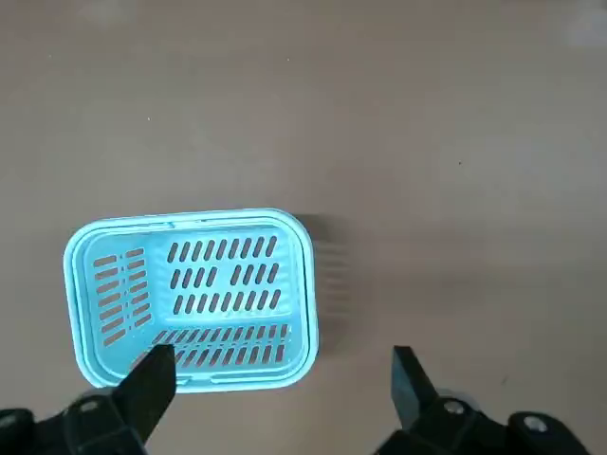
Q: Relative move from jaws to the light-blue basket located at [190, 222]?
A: Shift 5.7 in left, 0.9 in up and 12.5 in forward.
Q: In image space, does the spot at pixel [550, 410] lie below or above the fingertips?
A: The spot at pixel [550, 410] appears below the fingertips in the photo.
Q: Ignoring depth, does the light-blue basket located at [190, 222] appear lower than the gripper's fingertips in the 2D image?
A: No.
